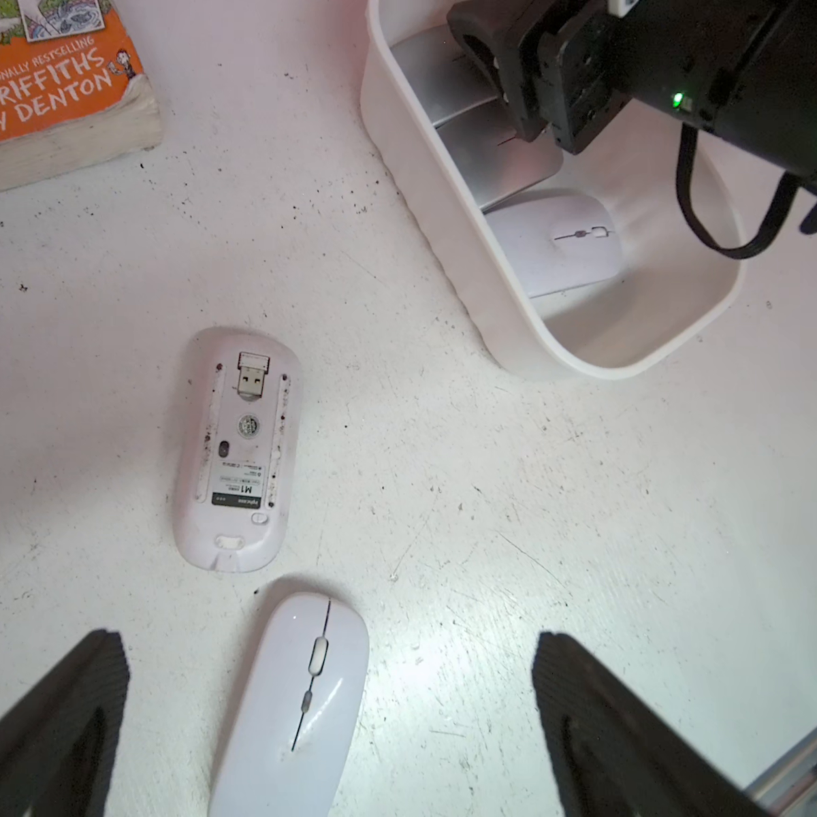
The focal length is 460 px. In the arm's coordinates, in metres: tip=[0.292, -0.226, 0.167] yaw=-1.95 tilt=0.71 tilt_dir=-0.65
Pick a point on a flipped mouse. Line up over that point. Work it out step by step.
Flipped mouse: pixel (238, 449)
Spot straight below the gripper: (279, 565)
Gap right in the image: about -0.024 m
Gap up in the image: about 0.054 m
Image right, in the arm's axes = (cos(yaw), sin(yaw)) = (cos(-1.95), sin(-1.95)) = (-0.370, -0.929)
Image up, in the arm's axes = (-sin(yaw), cos(yaw)) = (0.929, -0.370)
Move = gap right * image right + gap up * image up = -0.024 * (-0.370, -0.929) + 0.054 * (0.929, -0.370) = (0.059, 0.002) m
New position = tip + move = (0.292, -0.226) + (0.059, 0.002) = (0.351, -0.224) m
Length of the move = sqrt(0.059^2 + 0.002^2) = 0.059 m
Lined up to begin with (within 0.02 m)? 0.059 >= 0.02, so no
